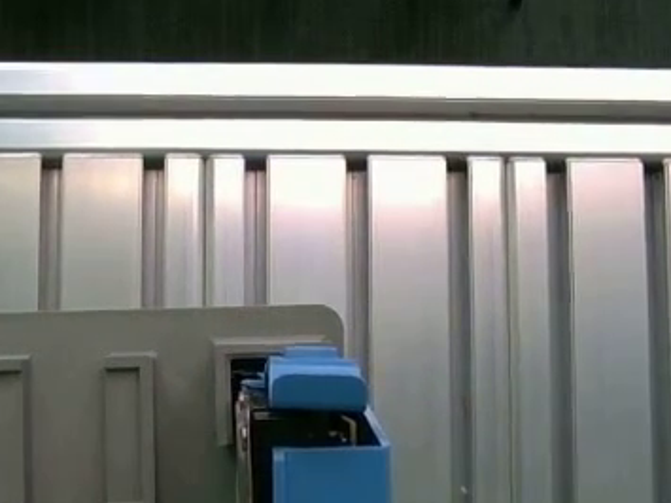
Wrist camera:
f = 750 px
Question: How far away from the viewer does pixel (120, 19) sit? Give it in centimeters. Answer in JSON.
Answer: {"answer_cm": 113.3}

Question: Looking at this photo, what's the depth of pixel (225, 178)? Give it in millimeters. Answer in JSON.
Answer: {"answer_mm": 287}

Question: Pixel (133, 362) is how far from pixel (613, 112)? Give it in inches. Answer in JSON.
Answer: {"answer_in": 8.3}

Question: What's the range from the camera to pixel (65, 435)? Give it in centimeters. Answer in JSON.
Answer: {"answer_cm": 25.8}

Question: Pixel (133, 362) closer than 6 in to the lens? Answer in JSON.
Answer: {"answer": false}

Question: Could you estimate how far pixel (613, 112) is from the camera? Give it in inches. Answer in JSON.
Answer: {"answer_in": 12.3}

